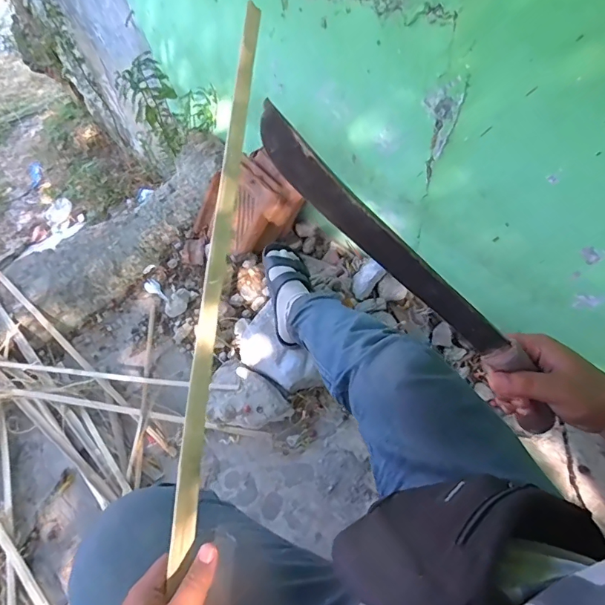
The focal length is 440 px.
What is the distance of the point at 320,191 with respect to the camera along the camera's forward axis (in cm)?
32.4

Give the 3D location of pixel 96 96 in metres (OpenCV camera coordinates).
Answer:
(-0.957, -0.958, 2.030)

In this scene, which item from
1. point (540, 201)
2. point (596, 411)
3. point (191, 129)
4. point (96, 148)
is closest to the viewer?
point (596, 411)

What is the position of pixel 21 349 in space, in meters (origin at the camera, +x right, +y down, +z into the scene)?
(-0.671, 0.111, 1.062)

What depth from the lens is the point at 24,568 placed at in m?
0.81

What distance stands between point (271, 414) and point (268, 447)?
7.2cm

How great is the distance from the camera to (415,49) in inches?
26.62

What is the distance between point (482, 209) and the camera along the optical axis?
2.514ft

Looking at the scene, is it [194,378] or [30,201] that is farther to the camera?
[30,201]

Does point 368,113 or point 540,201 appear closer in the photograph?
point 540,201

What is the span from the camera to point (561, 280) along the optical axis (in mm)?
735

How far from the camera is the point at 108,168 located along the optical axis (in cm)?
208.9

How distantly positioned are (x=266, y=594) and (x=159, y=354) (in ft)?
2.48

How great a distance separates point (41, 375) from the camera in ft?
3.36

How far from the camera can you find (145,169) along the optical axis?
79.63 inches

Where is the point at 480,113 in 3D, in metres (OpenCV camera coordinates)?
(0.275, -0.292, 0.662)

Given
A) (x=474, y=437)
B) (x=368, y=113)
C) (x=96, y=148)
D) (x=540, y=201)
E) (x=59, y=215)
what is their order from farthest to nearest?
(x=96, y=148) > (x=59, y=215) > (x=368, y=113) > (x=540, y=201) > (x=474, y=437)

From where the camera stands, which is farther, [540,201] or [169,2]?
[169,2]

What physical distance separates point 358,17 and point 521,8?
274 millimetres

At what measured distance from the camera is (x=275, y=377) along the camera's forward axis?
97.7cm

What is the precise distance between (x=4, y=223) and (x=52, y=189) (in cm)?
26.7

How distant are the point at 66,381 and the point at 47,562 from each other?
36.1cm

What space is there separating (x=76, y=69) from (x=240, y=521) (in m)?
2.17
